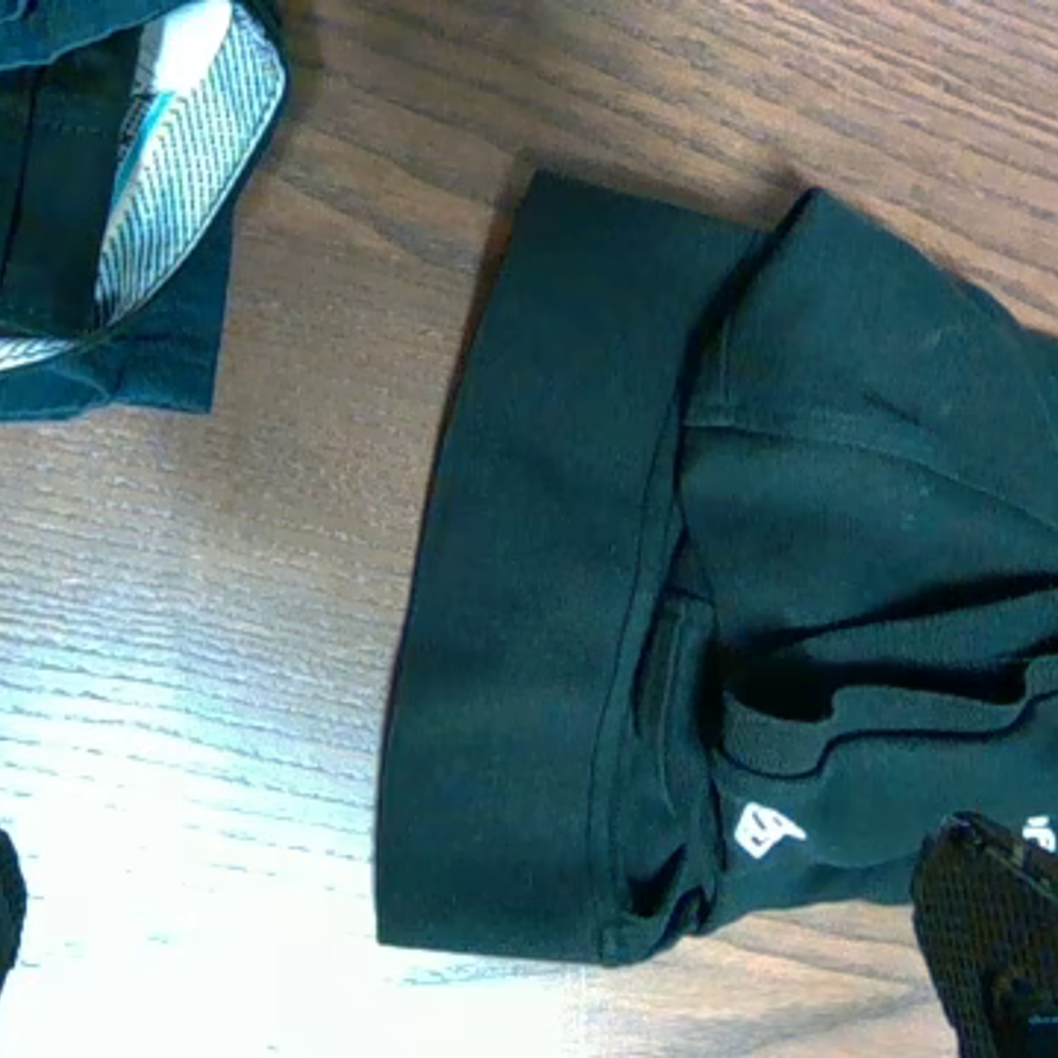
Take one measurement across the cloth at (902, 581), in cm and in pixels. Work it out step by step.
Actual size ≈ 18.6 cm
Endpoints: (882, 897), (923, 261)
Apparent size = √((923 - 882)² + (897 - 261)²) = 637 px
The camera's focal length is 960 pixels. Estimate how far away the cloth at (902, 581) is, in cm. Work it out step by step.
Distance from the camera = focal length · actual size / apparent size = 960 · 18.6 / 637 = 28.0 cm
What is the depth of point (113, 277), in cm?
19.3
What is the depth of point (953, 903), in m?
0.09
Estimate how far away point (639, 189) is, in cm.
26.6
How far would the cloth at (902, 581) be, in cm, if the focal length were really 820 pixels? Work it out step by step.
Distance from the camera = focal length · actual size / apparent size = 820 · 18.6 / 637 = 23.9 cm
